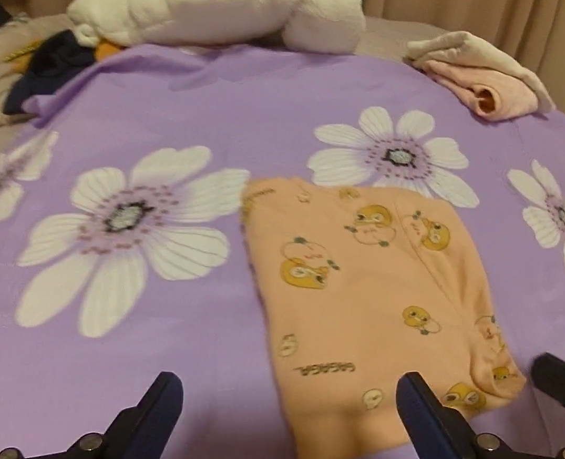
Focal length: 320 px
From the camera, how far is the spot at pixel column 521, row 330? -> Roughly 8.9 inches from the viewpoint.
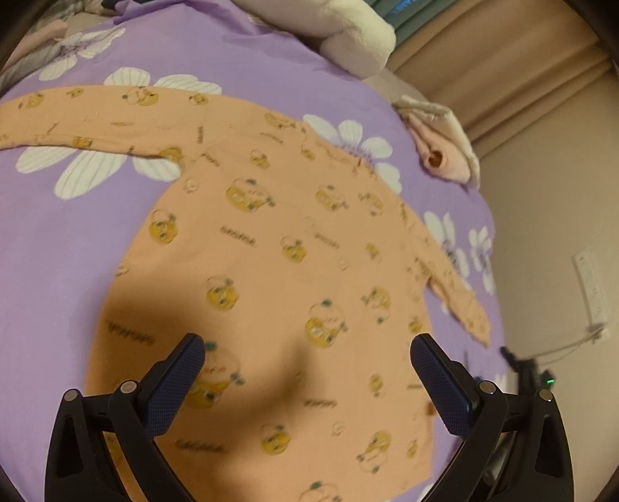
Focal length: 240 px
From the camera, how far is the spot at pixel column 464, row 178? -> Roughly 22.4 inches from the viewpoint.
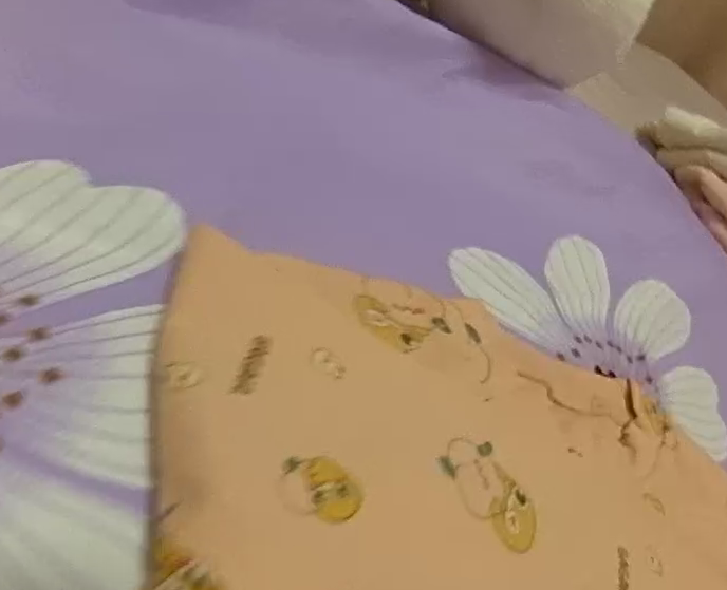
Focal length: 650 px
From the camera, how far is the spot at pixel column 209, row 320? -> Roughly 8.8 inches from the viewpoint.
